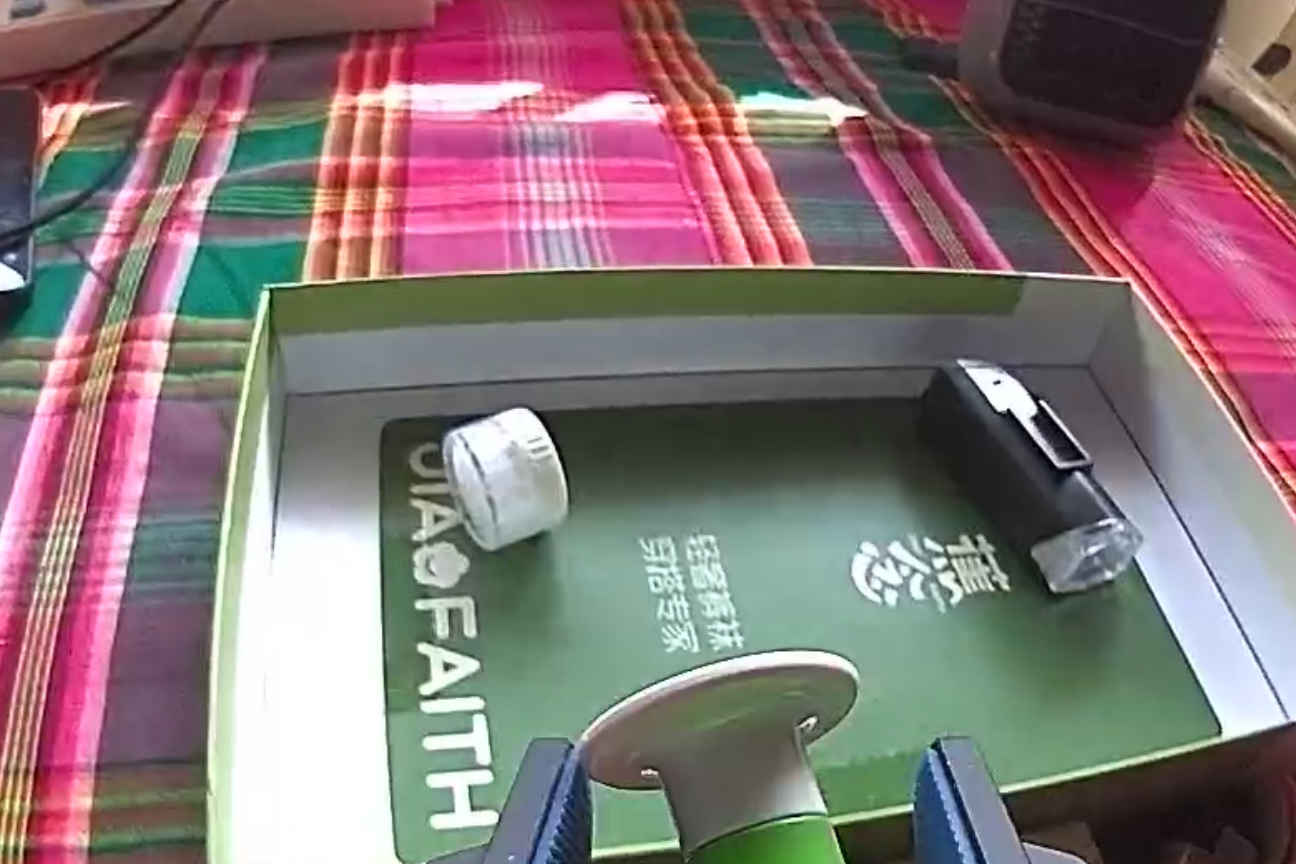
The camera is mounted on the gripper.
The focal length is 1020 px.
If I put my fingers on the left side of the white-and-green spool, from the camera's view, are they between the white-and-green spool and the black flashlight?
no

Because of the black flashlight, which side of the frame is the risky lane, left or right?
right

Moving straight at a fixed speed, which of the black flashlight or the white-and-green spool would take the camera more seconds to touch?
the black flashlight

First claim: the black flashlight is not nearer the camera than the white-and-green spool. Second claim: the white-and-green spool is not nearer the camera than the black flashlight. Which is accurate, the second claim or the first claim?
the first claim

